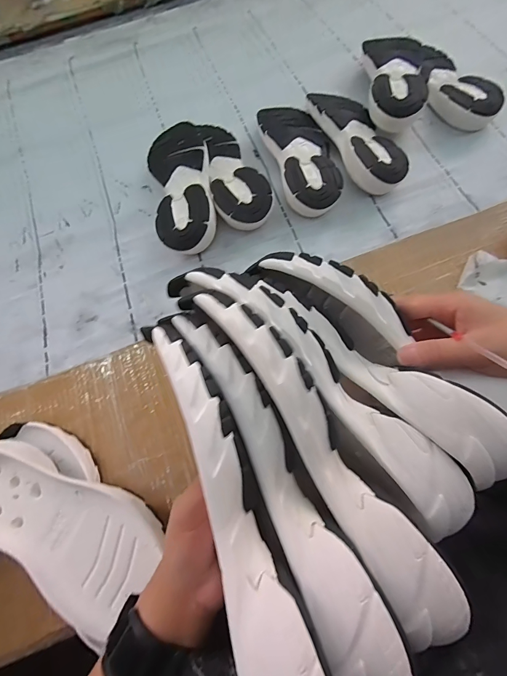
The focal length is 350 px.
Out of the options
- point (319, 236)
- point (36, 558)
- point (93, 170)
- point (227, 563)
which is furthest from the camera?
point (93, 170)

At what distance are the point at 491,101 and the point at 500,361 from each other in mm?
577

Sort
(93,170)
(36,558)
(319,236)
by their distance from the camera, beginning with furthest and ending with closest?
(93,170) → (319,236) → (36,558)

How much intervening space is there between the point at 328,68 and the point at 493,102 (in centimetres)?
30.5

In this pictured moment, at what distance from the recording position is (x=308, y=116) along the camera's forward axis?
0.595 metres

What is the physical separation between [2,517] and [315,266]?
364 mm

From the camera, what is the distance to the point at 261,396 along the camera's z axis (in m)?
0.203

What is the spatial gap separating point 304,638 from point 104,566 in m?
0.223

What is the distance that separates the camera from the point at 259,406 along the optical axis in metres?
0.203

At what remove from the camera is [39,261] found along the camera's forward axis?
555 millimetres

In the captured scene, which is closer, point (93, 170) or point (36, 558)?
point (36, 558)

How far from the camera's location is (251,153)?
0.600 m

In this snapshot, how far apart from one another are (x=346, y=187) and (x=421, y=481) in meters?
0.466

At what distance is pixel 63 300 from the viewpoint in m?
0.518

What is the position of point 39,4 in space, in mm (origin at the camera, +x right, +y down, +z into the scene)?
(-485, -755, 787)

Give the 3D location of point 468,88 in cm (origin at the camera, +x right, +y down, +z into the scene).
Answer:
(35.2, -40.9, 56.9)

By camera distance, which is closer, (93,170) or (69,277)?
(69,277)

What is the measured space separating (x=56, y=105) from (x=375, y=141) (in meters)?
0.628

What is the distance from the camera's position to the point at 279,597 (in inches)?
6.71

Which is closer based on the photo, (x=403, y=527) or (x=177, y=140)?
(x=403, y=527)

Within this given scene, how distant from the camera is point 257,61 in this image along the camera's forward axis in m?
0.699

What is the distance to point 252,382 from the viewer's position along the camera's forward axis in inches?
8.02

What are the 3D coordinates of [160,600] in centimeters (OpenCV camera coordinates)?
(-6.3, 17.6, 23.3)
